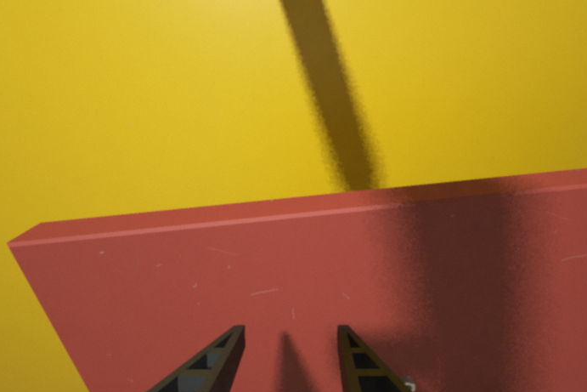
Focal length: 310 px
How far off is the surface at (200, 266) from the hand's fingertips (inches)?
3.2
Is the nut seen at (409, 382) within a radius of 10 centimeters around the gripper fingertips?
no
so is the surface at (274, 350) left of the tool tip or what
yes
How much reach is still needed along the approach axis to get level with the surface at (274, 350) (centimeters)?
7.7
